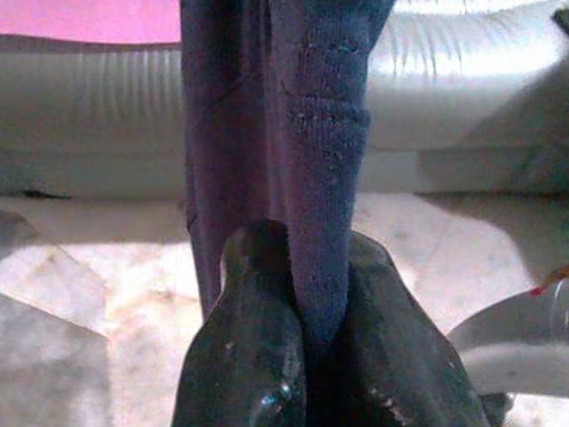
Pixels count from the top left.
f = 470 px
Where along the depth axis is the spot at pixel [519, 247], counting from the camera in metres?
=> 1.060
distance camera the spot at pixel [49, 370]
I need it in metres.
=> 0.812
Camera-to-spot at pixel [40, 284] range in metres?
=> 0.906
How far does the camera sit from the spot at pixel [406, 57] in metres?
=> 0.797
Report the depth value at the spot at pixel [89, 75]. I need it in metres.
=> 0.714
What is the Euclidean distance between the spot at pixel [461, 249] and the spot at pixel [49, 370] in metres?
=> 0.874
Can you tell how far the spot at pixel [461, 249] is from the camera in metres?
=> 1.043
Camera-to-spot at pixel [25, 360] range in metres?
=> 0.819
